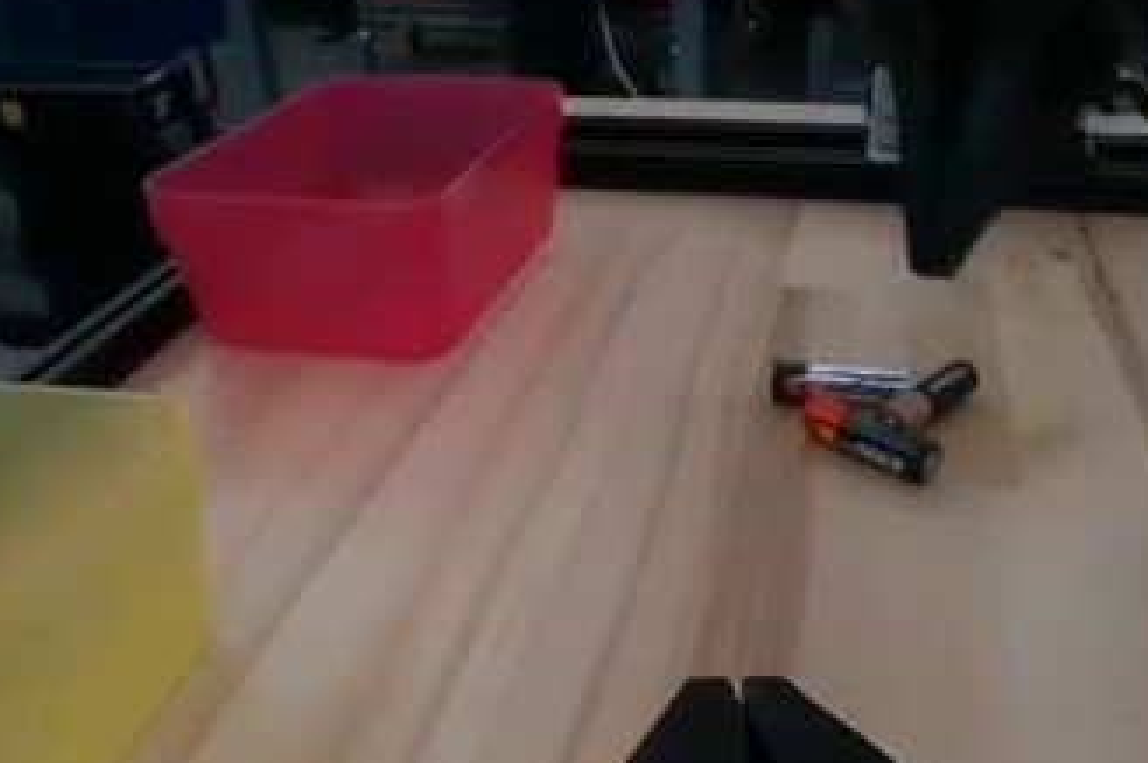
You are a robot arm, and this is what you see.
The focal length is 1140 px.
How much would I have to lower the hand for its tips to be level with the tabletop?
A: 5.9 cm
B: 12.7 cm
B: 12.7 cm
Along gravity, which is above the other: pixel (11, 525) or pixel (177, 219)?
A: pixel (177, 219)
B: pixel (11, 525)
A: pixel (177, 219)
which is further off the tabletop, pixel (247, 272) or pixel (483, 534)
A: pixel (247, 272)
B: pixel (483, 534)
A: pixel (247, 272)
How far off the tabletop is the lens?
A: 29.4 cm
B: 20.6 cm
B: 20.6 cm
